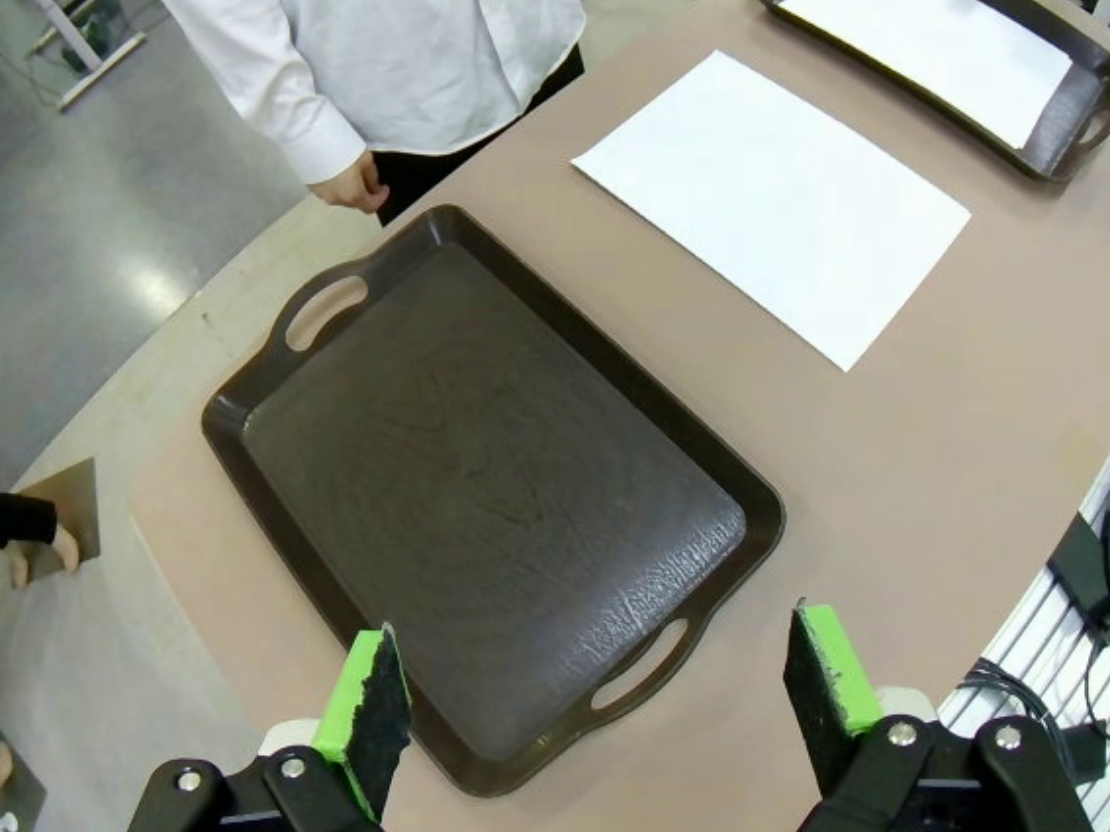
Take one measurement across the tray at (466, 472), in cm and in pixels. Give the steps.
True size ≈ 29.1 cm
Edges: (340, 637), (615, 344)
Apparent size = √((615 - 340)² + (637 - 344)²) = 402 px
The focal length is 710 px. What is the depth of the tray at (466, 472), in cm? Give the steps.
Depth = focal length · true size / apparent size = 710 · 29.1 / 402 = 51.4 cm
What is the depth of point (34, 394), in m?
1.736
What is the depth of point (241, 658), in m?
0.497
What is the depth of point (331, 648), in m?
0.491
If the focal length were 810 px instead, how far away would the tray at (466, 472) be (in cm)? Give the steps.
Depth = focal length · true size / apparent size = 810 · 29.1 / 402 = 58.6 cm
